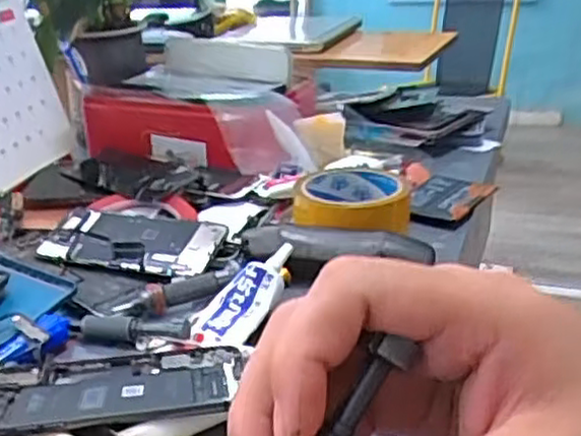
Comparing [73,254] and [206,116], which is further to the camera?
[206,116]

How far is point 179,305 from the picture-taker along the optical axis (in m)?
0.502

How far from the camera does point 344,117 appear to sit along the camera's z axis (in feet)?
2.524

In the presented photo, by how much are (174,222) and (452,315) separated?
41.1 centimetres

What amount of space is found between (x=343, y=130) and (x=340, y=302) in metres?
0.581

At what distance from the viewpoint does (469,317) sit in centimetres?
20.6

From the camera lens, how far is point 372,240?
0.533 m

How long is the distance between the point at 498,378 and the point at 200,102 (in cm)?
54.3

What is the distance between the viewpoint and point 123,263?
55.0 centimetres

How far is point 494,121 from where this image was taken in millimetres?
853

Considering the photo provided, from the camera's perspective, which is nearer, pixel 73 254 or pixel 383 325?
pixel 383 325

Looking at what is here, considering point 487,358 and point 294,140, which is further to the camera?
point 294,140

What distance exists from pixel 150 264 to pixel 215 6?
125.8 cm

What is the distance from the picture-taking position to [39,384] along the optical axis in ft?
1.339

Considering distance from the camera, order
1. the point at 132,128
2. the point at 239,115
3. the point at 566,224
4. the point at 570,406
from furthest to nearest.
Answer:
the point at 566,224, the point at 132,128, the point at 239,115, the point at 570,406

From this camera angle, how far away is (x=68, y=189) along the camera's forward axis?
0.705 m

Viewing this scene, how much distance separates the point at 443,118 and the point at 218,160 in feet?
0.844

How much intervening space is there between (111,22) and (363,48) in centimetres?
65.9

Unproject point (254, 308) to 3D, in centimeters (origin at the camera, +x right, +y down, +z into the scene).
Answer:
(-2.4, 5.9, 47.9)

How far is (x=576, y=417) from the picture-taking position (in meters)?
0.202

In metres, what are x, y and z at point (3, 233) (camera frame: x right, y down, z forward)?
(-0.245, 0.013, 0.615)

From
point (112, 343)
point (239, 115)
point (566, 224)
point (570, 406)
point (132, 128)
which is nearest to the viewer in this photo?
point (570, 406)

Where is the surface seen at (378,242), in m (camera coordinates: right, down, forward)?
(0.063, 0.018, 0.531)
